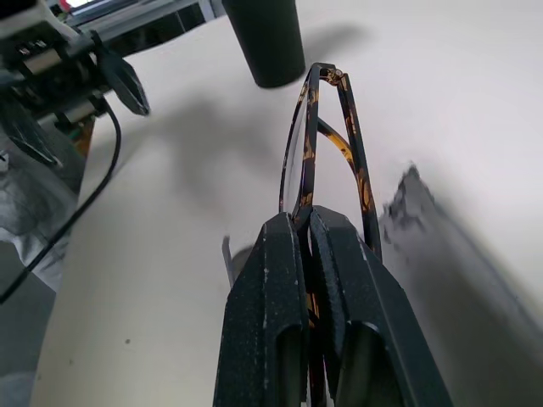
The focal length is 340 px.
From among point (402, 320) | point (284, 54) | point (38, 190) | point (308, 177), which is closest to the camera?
point (402, 320)

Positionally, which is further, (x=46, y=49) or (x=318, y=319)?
(x=46, y=49)

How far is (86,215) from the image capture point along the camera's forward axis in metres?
0.303

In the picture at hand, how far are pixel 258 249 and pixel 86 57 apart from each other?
0.203m

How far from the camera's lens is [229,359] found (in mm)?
55

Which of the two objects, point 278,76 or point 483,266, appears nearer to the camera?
point 483,266

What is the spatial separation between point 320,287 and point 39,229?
993 mm

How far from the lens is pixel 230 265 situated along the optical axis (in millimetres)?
211

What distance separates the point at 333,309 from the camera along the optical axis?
6.1 cm

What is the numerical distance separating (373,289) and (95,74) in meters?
0.225

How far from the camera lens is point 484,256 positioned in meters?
0.167

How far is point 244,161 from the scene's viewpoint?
0.935 feet

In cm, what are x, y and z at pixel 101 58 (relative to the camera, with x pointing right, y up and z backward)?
(-10.8, 9.3, -21.2)

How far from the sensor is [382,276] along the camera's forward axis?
2.60 inches

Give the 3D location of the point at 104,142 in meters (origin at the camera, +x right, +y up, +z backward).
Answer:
(-0.192, 0.072, -0.389)

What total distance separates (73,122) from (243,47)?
190mm

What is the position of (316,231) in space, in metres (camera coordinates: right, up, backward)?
(0.011, -0.006, -0.079)

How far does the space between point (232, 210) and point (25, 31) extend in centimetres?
16.6

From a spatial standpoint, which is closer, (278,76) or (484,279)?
(484,279)

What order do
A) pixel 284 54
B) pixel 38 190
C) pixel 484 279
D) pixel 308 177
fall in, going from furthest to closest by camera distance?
pixel 38 190
pixel 284 54
pixel 484 279
pixel 308 177

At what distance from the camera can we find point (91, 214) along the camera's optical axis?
302mm

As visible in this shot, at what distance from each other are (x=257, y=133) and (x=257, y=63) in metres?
0.085

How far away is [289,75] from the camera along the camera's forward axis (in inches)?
13.92
